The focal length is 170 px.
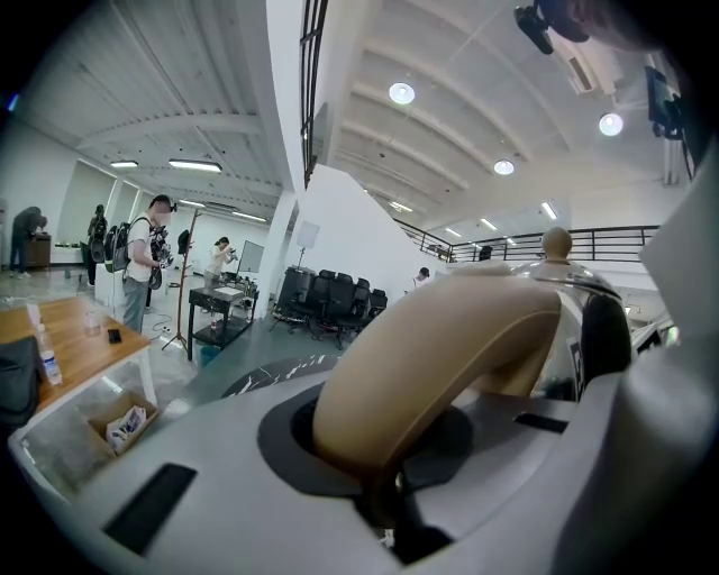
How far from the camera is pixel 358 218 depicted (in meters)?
4.011

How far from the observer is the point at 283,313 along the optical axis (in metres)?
2.860

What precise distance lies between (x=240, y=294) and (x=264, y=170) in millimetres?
2278

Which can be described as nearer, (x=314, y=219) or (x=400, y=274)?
(x=314, y=219)

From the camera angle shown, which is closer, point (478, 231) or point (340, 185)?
point (340, 185)

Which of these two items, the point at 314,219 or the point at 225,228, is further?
the point at 225,228

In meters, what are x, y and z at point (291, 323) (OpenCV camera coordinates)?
(-1.244, 0.680, 2.929)

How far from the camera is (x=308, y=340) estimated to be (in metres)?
2.488

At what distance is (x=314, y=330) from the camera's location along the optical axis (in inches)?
112.13

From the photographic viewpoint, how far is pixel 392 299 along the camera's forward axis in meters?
4.504

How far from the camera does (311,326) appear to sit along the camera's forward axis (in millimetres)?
3031

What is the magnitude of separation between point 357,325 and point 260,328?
1.526 metres

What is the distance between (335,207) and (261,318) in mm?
2951

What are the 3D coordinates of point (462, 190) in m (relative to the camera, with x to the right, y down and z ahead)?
(4.423, -4.179, 6.092)

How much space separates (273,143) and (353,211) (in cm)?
264.2

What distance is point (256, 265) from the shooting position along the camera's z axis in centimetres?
490.6

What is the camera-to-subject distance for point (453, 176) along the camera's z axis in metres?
5.462

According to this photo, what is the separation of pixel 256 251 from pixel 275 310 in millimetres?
2816

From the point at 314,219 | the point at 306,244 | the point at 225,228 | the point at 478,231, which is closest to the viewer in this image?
the point at 306,244

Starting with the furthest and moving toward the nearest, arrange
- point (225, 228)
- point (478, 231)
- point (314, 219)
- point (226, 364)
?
1. point (478, 231)
2. point (225, 228)
3. point (314, 219)
4. point (226, 364)

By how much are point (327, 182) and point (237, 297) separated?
3.383 m

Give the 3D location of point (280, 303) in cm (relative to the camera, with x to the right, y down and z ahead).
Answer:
(-146.2, 31.3, 294.1)

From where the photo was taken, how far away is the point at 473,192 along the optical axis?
571.1 cm
